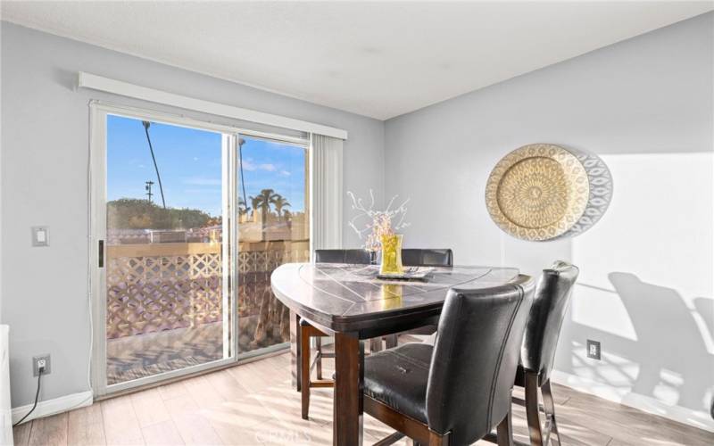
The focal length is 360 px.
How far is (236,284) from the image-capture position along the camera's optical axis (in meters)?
3.12

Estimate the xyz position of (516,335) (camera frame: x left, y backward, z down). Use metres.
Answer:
(-0.54, -1.22, 0.38)

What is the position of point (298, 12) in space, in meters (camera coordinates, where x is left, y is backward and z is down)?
(0.34, -2.08, -1.22)

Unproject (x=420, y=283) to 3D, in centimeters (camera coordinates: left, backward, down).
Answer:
(-31, -177, 30)

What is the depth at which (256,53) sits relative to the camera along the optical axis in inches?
101

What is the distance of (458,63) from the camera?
9.08 ft

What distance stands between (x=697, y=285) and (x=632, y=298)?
340 millimetres

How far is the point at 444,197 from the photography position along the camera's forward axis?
3623 millimetres

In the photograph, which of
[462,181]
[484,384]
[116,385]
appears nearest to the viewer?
[484,384]

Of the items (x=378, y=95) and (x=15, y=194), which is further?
(x=378, y=95)

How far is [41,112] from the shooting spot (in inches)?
89.4

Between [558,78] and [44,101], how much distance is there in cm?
358

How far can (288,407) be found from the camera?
2.38 metres

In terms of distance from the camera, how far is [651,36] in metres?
2.31

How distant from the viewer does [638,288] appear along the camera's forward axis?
7.72ft

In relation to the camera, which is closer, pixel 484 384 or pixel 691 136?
pixel 484 384

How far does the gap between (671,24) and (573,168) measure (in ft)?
3.26

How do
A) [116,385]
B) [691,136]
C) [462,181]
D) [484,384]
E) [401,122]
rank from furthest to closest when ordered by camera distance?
1. [401,122]
2. [462,181]
3. [116,385]
4. [691,136]
5. [484,384]

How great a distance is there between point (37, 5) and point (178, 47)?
734mm

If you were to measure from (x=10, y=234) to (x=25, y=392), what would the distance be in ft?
3.21

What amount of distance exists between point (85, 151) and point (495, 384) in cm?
280

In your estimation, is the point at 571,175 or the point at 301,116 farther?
the point at 301,116

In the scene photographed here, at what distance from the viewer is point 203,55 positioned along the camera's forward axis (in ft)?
8.59
